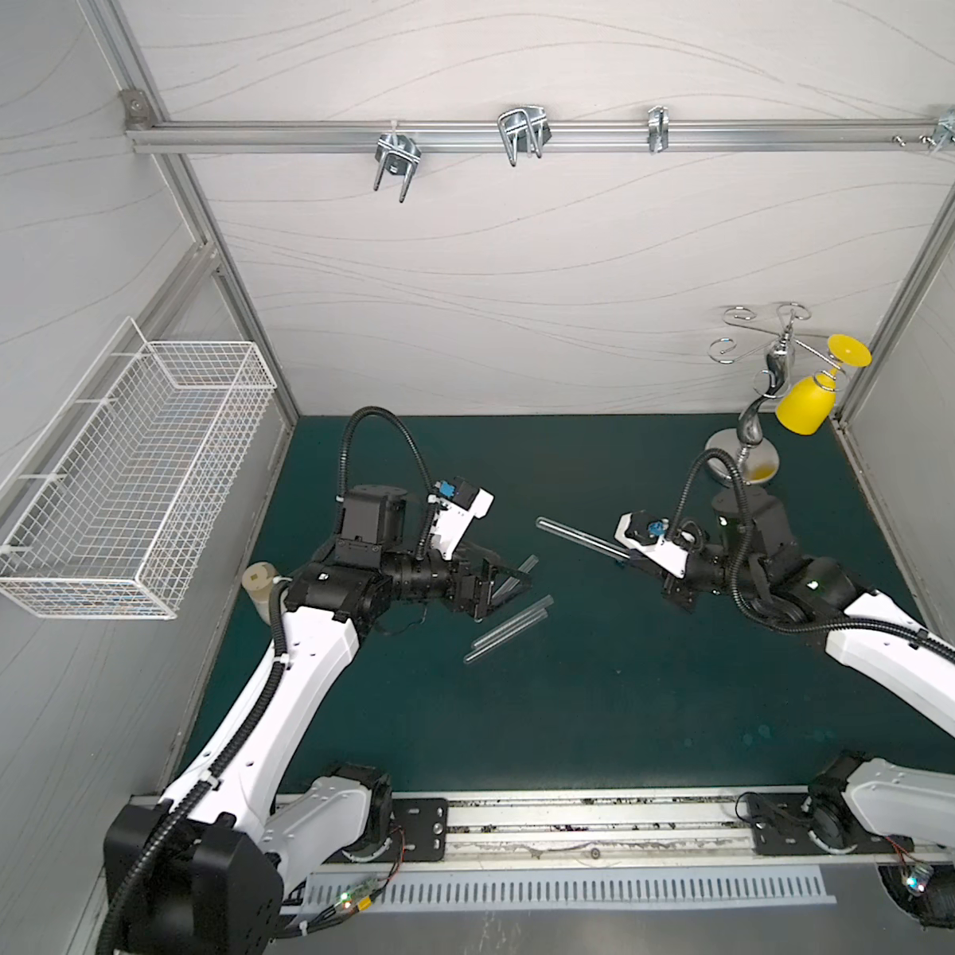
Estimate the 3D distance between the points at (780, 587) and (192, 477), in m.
0.62
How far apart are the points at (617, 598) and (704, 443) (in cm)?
38.5
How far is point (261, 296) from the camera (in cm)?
104.6
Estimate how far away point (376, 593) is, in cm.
55.9
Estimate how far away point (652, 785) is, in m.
0.79
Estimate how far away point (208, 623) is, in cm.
94.2
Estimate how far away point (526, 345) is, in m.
1.13
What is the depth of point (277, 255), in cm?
97.7
